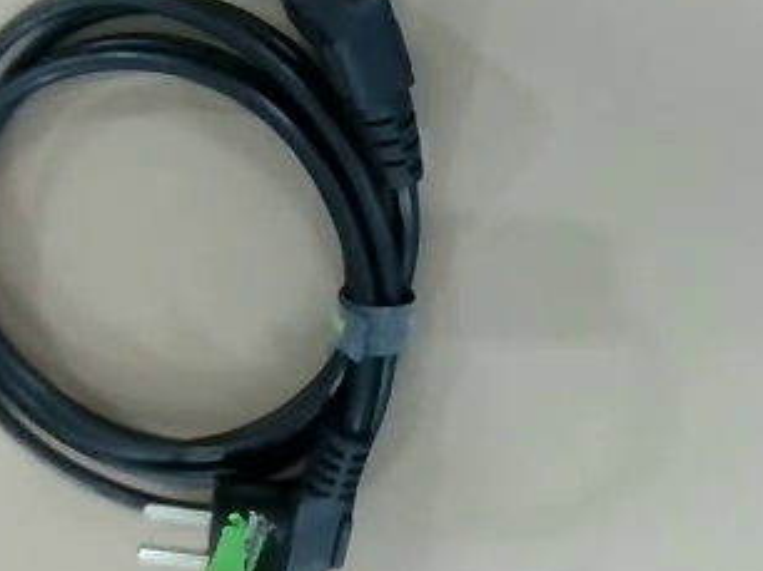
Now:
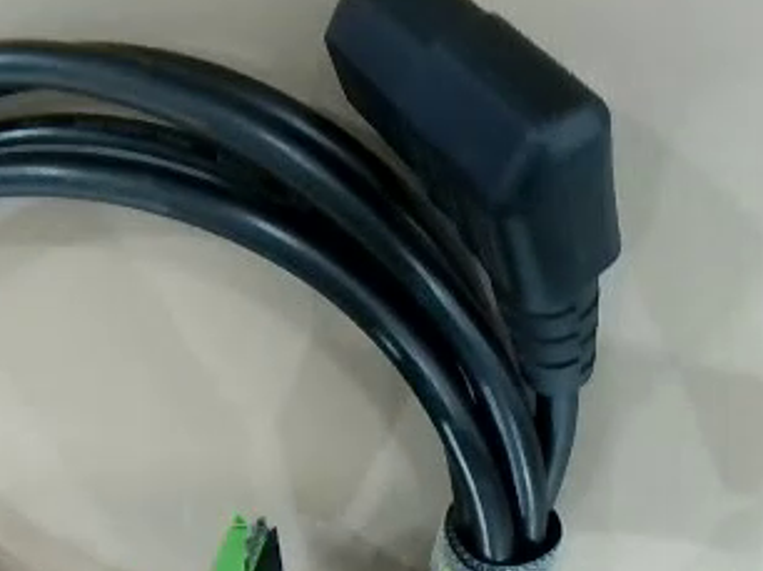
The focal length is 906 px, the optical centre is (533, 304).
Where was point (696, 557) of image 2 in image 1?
[519, 348]
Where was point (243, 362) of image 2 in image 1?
[229, 189]
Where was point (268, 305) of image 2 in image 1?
[246, 151]
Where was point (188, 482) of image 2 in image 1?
[189, 275]
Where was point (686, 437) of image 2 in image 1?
[502, 250]
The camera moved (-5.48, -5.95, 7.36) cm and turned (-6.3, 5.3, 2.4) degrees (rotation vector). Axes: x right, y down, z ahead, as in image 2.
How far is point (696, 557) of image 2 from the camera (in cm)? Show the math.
Match in image 1: (519, 348)
Lens distortion: too large to triangulate
Depth ≈ 15.8 cm
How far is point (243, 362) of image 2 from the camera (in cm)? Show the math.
Match in image 1: (229, 189)
Lens distortion: too large to triangulate
Depth ≈ 13.9 cm
